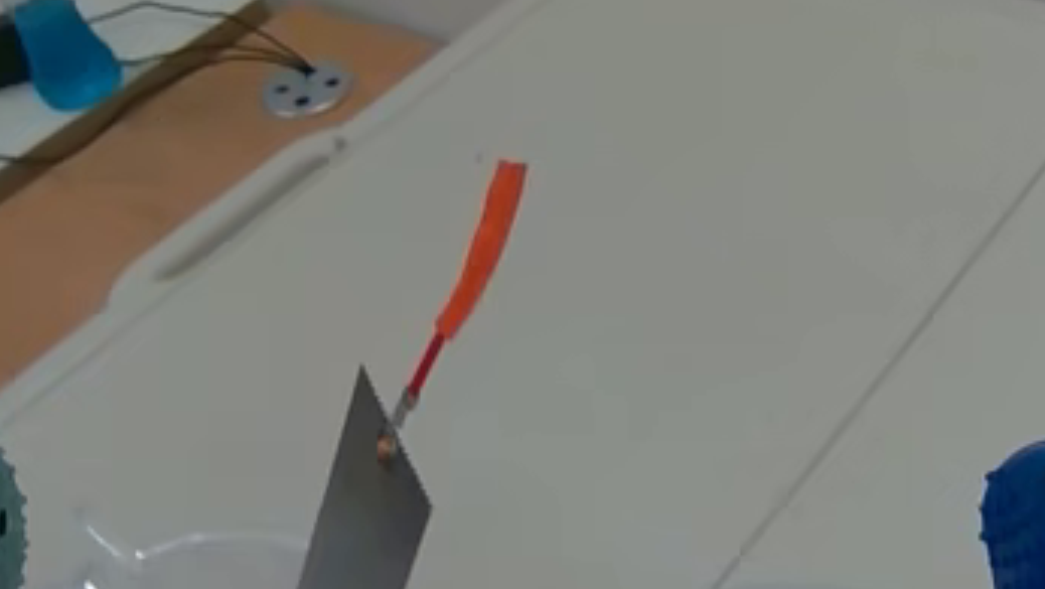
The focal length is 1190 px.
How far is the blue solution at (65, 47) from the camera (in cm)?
95.2
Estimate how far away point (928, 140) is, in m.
0.467
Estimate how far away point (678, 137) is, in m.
0.487
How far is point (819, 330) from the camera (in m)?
0.408
